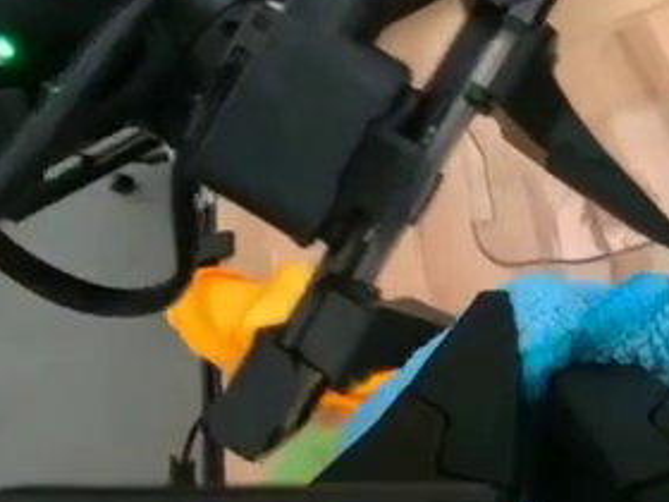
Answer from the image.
the point at 428,417 camera depth: 0.069 m
the point at 428,417 distance from the point at 481,135: 0.583 m
farthest of the point at 151,464 and the point at 213,125: the point at 151,464
camera-to-point at 390,216 distance: 0.235 m
camera range to the point at 481,135: 0.630 m
the point at 15,34 farther than the point at 500,419 by: 0.133 m
